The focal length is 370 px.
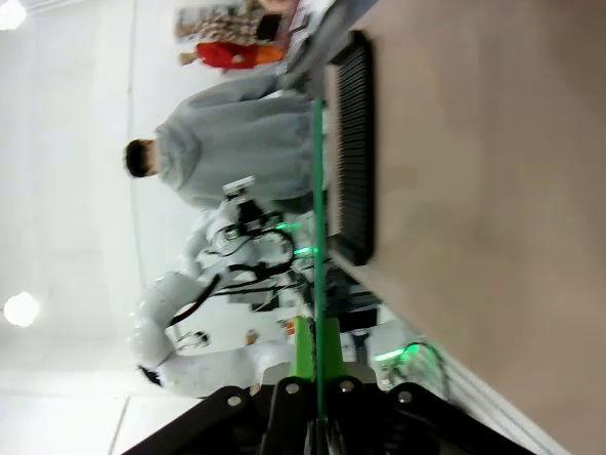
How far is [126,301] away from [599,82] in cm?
571.8

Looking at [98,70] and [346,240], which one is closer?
[346,240]

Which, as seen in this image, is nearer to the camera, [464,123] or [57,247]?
[464,123]

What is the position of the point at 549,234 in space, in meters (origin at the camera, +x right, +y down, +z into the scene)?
(0.241, 0.005, 0.305)

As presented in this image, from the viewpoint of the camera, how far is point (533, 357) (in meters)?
0.322

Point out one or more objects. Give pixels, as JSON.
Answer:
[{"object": "PCB", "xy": [318, 230]}]

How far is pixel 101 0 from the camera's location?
148.51 inches

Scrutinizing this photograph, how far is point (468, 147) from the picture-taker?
427 mm

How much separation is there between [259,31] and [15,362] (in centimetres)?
542.2

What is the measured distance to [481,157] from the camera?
404 mm

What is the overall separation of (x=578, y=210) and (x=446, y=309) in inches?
10.64

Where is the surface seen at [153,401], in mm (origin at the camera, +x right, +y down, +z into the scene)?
(-1713, 1964, 3633)

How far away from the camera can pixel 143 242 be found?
4886 mm

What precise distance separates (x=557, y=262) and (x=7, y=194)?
5831 millimetres

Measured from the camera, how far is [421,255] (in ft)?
1.863

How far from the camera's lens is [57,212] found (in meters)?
4.368

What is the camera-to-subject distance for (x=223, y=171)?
4.827ft
